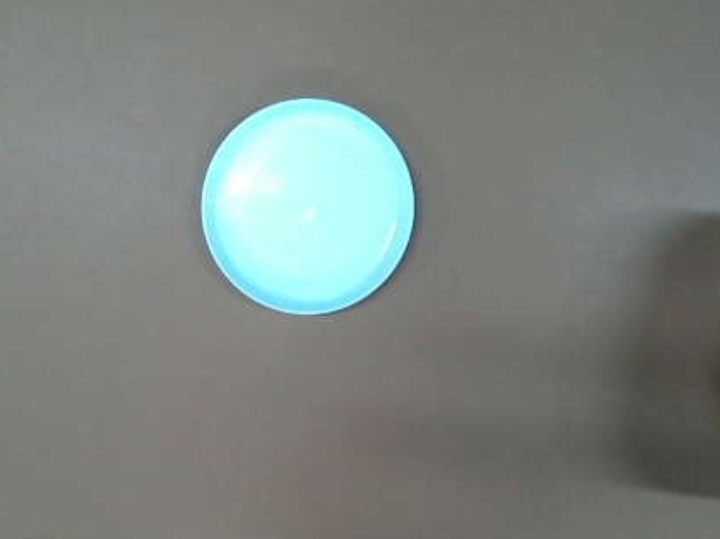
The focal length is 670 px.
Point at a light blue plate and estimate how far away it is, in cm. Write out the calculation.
Location: (308, 192)
Endpoints: (308, 99), (308, 313)
Size in the image = 313 - 99 = 214 px
True size ≈ 18.5 cm
Distance from the camera = focal length · true size / size in the image = 670 · 18.5 / 214 = 57.9 cm
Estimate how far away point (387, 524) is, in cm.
63.6
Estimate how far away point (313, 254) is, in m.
0.603
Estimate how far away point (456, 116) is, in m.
0.585
